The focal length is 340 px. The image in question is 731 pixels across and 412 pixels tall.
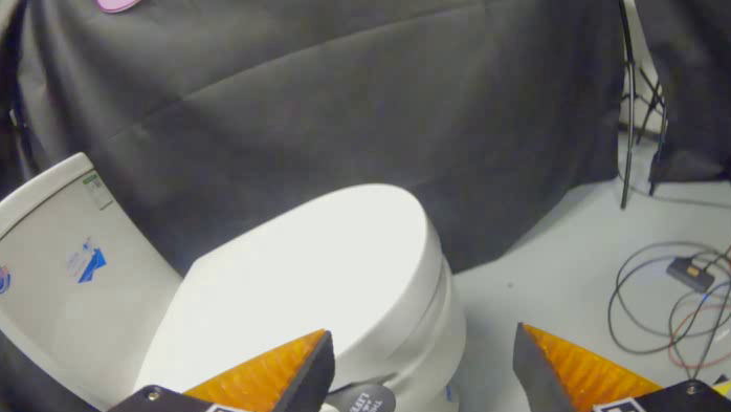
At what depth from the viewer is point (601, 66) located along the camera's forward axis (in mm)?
558

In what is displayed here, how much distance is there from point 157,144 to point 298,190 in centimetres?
32.8

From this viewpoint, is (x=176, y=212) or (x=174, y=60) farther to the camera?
(x=176, y=212)

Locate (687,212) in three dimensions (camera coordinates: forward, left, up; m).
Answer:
(0.509, -0.699, -0.016)

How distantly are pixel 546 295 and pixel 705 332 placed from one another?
312mm

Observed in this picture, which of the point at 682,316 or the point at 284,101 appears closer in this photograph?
the point at 682,316

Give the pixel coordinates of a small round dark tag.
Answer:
(362, 404)

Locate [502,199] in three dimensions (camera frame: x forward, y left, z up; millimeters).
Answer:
(695, -291, 16)

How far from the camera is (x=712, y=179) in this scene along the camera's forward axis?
1.693 ft

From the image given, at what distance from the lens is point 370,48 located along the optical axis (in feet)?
1.785

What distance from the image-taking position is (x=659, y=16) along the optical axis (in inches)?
15.94

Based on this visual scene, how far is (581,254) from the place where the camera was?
588 millimetres

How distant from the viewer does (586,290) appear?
500mm

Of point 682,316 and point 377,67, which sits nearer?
point 682,316

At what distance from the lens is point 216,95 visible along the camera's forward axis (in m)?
0.572

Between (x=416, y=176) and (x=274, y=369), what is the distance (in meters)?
0.587

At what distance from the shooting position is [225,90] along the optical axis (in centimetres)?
56.8

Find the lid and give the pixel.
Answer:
(308, 276)

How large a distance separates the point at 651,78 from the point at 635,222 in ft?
1.502
